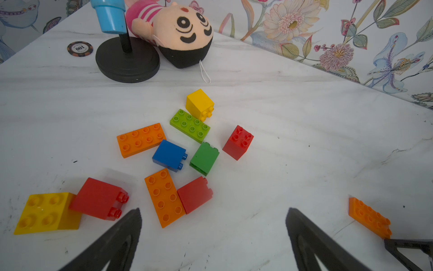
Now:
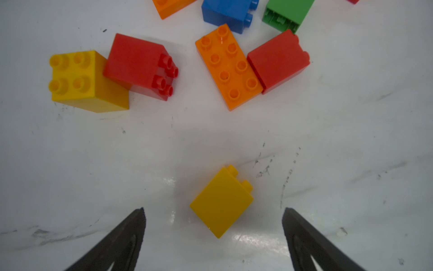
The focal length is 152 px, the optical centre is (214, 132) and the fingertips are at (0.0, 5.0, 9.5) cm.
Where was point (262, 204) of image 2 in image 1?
out of view
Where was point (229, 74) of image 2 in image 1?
[164, 203]
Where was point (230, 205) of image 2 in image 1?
out of view
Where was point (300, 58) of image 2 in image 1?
[207, 194]
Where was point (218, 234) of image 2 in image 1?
out of view
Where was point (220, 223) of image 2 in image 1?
out of view
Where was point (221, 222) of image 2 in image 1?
out of view
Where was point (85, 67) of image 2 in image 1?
[56, 205]
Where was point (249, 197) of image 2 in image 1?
out of view
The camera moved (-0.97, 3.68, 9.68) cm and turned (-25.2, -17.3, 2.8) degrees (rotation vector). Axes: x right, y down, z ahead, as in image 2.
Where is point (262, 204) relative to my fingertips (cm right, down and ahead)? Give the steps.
In image 1: out of view, so can't triangulate
Depth by eye ≈ 12.5 cm
Right of the camera ≈ 3.9 cm
Down from the camera ≈ 5.6 cm
Offset = (right, down, depth) - fingertips = (3.9, 5.6, 12.5) - (0.0, 5.0, 9.5) = (3.9, 0.6, 3.0) cm
Between the fingers? no
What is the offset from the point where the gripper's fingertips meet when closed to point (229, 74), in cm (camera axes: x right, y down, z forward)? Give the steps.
In image 1: (164, 203)
Lens distortion: small, but non-square pixels can throw off triangulation
Depth by eye ≈ 12.1 cm
Right of the camera ≈ 1.2 cm
Down from the camera ≈ -4.3 cm
Offset = (right, down, depth) - fingertips = (1.2, -4.3, 12.1) - (0.0, 5.0, 9.5) = (1.2, -9.3, 2.6) cm
Between the fingers? no
